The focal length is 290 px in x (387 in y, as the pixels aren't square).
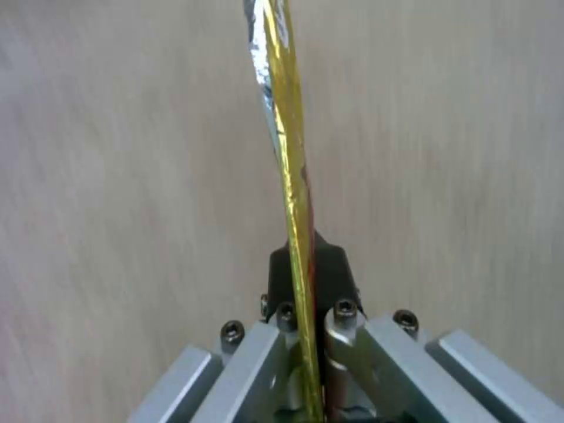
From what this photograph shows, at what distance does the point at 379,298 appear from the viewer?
22.6 cm

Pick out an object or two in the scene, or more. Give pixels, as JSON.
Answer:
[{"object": "wrapper", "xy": [291, 164]}]

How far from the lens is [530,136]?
11.16 inches

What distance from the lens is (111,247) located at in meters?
0.228

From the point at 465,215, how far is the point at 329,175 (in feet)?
0.401

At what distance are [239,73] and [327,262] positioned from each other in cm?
21.9

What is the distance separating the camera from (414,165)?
26.6 centimetres

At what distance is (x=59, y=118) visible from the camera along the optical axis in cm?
26.2

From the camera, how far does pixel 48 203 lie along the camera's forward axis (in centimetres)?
23.7

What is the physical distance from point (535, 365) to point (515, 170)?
0.131 m

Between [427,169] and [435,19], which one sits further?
[435,19]

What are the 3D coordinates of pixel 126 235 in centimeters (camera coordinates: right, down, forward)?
(-12.5, 1.7, 23.2)

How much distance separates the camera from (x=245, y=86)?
0.284 metres

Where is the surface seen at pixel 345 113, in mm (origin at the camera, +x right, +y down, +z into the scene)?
(62, -69, 280)

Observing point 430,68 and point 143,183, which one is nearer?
point 143,183

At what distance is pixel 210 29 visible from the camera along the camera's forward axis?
12.02 inches

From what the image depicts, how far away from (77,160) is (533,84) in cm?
45.2

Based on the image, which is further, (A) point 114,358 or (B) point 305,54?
(B) point 305,54
